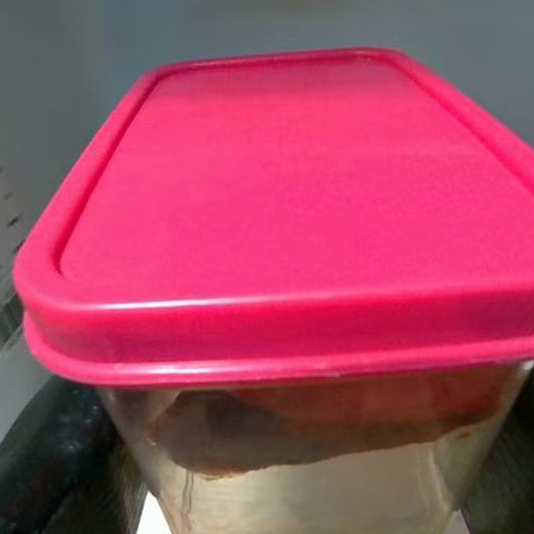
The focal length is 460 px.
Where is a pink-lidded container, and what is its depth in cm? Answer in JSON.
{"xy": [326, 228], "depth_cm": 5.5}
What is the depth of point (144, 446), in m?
0.064
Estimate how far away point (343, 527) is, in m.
0.073
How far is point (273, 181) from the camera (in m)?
0.061
